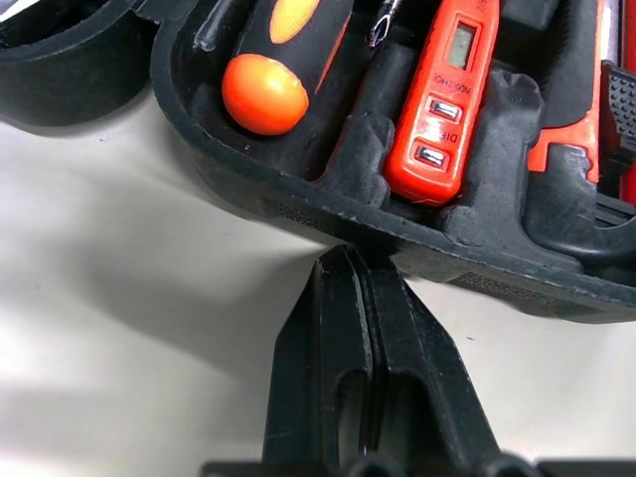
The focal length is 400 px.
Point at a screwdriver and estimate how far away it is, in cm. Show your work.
Location: (290, 39)
Edge pixels: (240, 38), (325, 76)
Apparent span = √((325 - 240)² + (76 - 38)²) = 93 px
Actual span ≈ 2.2 cm
Distance = focal length × actual span / apparent span = 400 × 2.2 / 93 = 9.5 cm
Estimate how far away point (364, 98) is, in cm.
9.8
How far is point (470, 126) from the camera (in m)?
0.092
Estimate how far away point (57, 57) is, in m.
0.081
